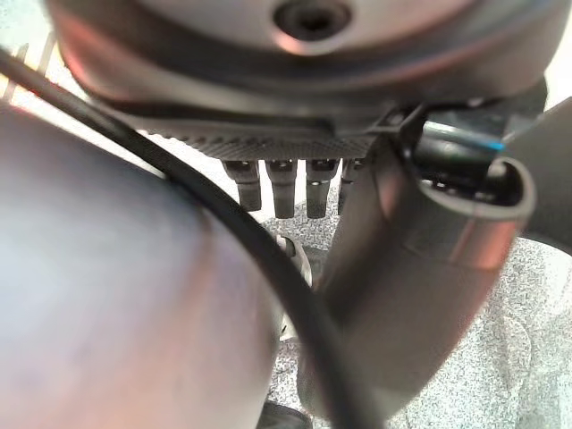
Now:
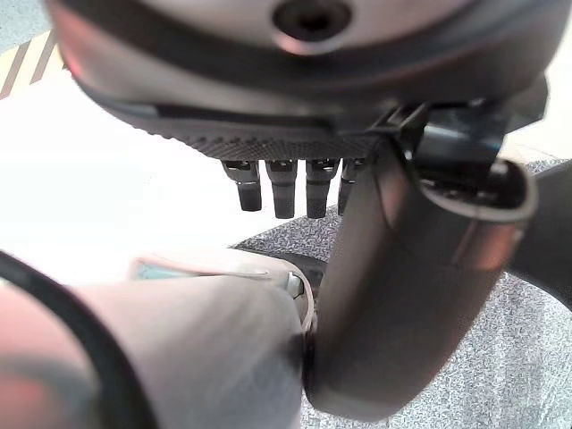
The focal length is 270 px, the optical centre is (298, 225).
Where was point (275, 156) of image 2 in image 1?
on the gripper
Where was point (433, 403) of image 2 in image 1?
[448, 383]
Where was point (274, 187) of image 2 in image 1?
on the gripper
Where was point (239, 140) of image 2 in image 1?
on the gripper
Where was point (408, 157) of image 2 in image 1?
on the gripper
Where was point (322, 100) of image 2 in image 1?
on the gripper
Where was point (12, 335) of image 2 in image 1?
out of view
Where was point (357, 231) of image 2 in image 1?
on the gripper
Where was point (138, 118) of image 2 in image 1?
on the gripper
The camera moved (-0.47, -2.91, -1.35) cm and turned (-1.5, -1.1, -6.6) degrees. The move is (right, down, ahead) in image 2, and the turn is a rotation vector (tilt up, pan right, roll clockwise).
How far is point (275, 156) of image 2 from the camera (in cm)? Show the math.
In image 1: it moves with the camera, so can't triangulate
Depth by eye ~ 8.6 cm
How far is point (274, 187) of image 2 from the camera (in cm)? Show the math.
In image 1: it moves with the camera, so can't triangulate
Depth by eye ~ 15.4 cm
